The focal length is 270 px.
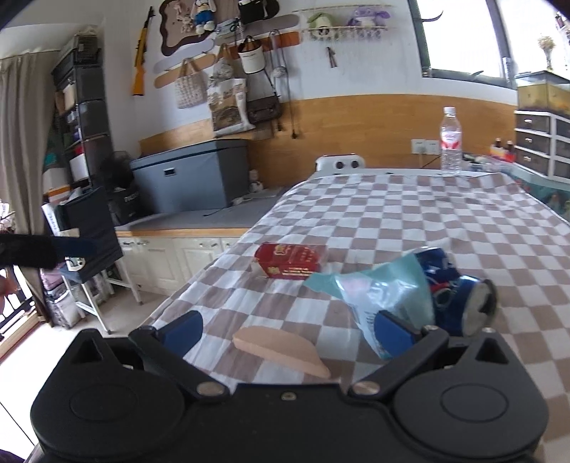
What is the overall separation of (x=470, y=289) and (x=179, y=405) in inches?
8.03

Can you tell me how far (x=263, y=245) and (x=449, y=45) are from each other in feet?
5.600

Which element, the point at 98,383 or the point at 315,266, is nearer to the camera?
the point at 98,383

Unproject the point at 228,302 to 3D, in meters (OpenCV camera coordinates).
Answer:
(-0.071, 0.062, 0.290)

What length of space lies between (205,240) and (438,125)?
1436 millimetres

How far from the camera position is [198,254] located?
1.383 meters

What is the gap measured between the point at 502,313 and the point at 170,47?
89.52 inches

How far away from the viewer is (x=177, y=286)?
157.9 centimetres

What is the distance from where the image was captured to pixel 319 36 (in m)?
1.138

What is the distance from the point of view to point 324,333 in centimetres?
23.0

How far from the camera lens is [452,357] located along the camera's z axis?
0.076 metres

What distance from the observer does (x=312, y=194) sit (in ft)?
2.122

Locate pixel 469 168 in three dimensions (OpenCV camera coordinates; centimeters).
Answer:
(84.4, -37.5, 101.6)

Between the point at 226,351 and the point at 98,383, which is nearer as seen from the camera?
the point at 98,383

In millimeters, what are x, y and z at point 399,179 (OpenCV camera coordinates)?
(289, -181, 651)

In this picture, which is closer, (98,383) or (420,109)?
(98,383)

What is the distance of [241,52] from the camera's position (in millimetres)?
1271

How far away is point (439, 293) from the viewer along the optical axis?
0.614 feet

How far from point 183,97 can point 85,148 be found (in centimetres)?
80.7

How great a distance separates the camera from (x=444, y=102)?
115.8cm

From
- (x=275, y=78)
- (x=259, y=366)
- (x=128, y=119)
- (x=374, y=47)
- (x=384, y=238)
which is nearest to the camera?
(x=259, y=366)

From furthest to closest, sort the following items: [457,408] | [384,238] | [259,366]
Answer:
1. [384,238]
2. [259,366]
3. [457,408]

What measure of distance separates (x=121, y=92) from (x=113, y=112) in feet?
0.646
